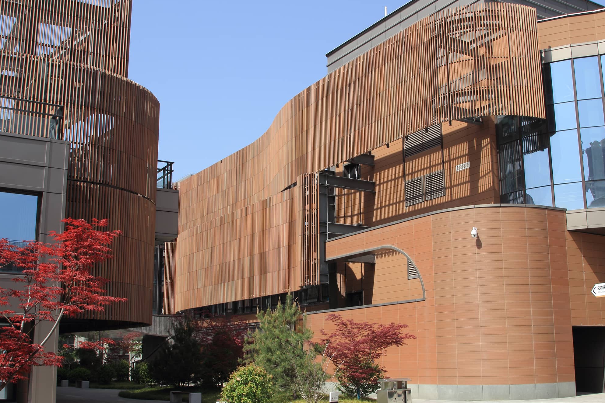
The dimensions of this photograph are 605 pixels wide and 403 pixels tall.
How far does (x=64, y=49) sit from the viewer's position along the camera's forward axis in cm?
3402

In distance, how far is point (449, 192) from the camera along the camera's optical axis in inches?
1336

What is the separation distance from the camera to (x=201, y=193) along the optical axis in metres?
61.0

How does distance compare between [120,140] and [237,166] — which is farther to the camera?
[237,166]

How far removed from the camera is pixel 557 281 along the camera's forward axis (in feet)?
89.0

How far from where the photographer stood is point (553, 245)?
2750 centimetres

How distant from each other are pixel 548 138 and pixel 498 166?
2931 mm

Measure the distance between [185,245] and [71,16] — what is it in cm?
2447

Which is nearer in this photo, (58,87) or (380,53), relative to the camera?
(58,87)

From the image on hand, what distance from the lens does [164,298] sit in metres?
57.1

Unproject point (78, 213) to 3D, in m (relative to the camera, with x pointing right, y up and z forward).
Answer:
(-9.07, -0.49, 25.66)

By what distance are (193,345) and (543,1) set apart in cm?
3377

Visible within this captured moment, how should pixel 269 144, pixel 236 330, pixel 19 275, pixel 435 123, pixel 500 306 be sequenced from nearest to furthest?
pixel 19 275
pixel 500 306
pixel 435 123
pixel 236 330
pixel 269 144

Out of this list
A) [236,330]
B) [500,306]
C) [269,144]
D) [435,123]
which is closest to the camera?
[500,306]

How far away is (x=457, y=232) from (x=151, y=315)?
14.3m

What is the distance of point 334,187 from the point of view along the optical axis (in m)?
38.0

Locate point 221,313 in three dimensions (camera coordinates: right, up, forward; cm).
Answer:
(-641, -891, 5018)

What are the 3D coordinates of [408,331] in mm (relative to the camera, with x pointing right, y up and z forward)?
(4779, -5877, 28340)

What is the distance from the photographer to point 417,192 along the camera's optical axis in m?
36.0

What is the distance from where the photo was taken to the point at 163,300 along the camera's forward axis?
188 ft

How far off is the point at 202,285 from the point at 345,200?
15.0 metres

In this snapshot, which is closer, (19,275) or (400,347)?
(19,275)

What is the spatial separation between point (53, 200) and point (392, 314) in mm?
15808
